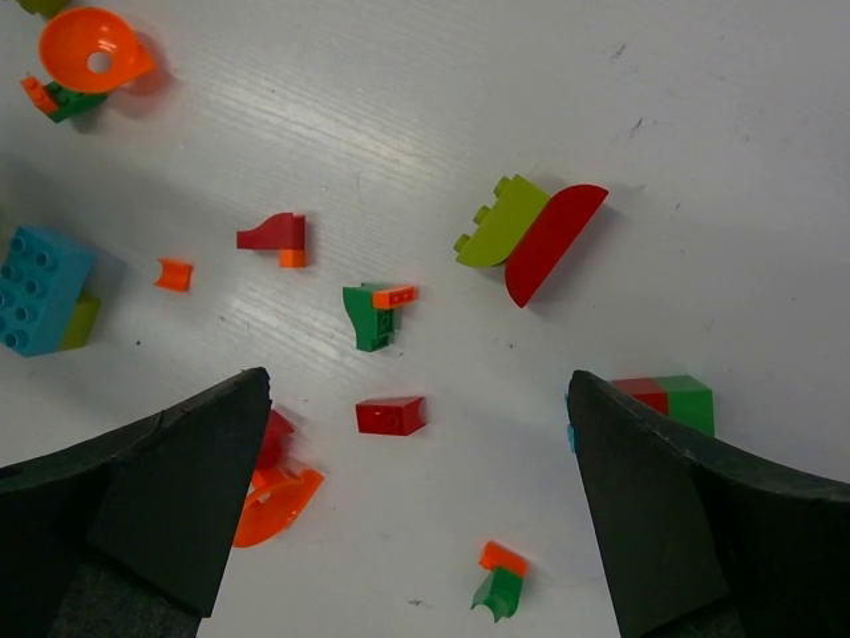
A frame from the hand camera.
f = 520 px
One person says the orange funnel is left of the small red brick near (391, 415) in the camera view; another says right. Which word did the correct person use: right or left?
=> Left
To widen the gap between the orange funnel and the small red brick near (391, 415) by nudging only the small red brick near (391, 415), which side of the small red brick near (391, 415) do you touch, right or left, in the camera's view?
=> Left
